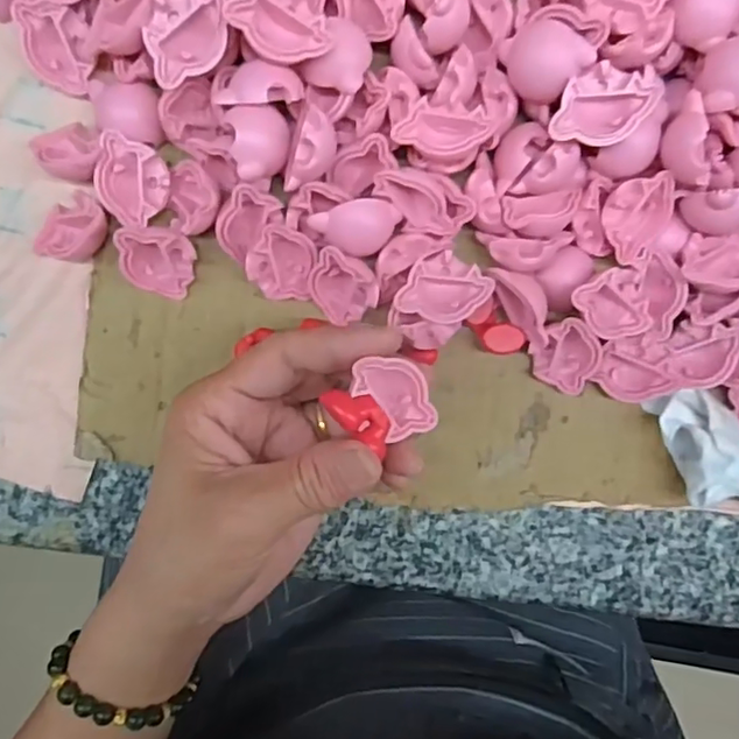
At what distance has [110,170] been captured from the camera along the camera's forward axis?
0.272 metres

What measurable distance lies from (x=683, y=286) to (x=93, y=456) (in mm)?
254

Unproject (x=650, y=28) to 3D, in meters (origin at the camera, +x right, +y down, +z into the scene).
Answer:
(0.106, -0.128, 0.259)

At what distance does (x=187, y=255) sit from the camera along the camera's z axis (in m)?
0.274

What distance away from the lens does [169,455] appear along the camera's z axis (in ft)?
0.819

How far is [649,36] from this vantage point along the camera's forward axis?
26.0cm

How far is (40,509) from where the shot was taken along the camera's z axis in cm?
29.1

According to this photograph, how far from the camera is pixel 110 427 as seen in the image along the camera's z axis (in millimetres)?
287

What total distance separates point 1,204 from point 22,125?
3.4cm

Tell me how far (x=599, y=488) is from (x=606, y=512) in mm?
12

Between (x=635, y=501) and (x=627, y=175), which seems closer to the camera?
(x=627, y=175)

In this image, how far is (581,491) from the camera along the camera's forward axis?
30.4 cm

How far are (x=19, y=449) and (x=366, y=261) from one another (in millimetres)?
165

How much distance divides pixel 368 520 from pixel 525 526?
0.070m

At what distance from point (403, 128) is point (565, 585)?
208 mm

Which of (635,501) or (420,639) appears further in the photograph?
(420,639)

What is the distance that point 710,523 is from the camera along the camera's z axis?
31.2 cm

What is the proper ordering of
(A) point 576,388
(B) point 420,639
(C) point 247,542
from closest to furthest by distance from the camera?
(C) point 247,542
(A) point 576,388
(B) point 420,639

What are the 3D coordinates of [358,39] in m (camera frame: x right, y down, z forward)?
(-0.004, -0.125, 0.261)

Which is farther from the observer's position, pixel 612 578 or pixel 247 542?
pixel 612 578

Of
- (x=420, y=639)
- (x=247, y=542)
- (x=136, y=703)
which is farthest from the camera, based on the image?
(x=420, y=639)

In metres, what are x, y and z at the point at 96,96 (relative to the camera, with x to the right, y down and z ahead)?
(-0.110, -0.110, 0.277)

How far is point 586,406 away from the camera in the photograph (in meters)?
0.303
